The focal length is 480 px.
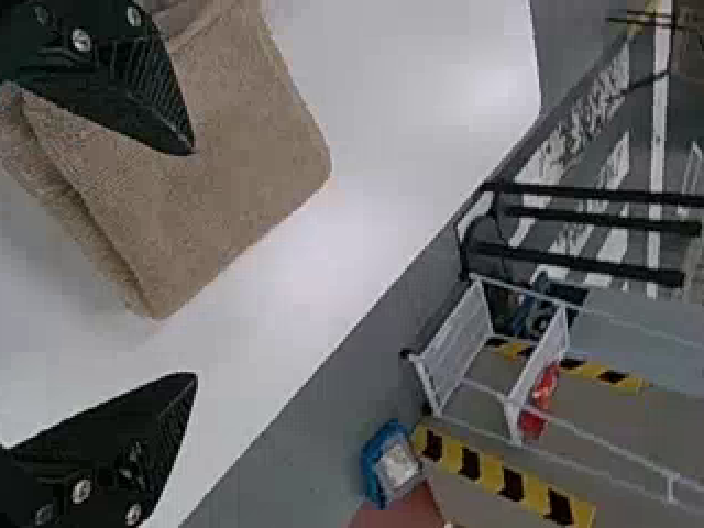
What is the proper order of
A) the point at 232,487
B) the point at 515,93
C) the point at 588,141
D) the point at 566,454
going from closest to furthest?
1. the point at 515,93
2. the point at 232,487
3. the point at 566,454
4. the point at 588,141

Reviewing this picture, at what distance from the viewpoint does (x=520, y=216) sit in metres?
2.372

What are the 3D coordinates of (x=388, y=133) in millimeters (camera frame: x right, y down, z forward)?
(37, -132, 481)

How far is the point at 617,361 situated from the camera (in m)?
2.076

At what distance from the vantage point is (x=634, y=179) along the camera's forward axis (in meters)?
4.132

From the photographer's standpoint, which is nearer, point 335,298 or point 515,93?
point 335,298

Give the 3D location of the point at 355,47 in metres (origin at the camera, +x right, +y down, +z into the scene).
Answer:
(0.003, -0.196, 0.431)

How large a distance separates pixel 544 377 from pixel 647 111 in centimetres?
341.1

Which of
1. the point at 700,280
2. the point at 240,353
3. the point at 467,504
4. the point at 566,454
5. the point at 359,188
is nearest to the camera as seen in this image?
the point at 240,353

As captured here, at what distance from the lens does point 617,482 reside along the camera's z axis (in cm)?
159.5

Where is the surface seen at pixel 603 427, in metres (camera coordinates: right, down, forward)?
(1.023, 0.666, 1.875)

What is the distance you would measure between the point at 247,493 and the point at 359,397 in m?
0.539

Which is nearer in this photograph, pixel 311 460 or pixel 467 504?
pixel 311 460

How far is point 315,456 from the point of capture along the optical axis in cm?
176.9

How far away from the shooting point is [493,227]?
234.7 centimetres

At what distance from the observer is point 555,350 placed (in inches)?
78.79

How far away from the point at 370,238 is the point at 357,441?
1.624 metres

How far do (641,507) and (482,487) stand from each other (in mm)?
580

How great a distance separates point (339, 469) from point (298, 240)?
5.515 feet

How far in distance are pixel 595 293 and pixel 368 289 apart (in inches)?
90.52

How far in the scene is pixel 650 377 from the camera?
1.970 meters

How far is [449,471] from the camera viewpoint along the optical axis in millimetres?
2064
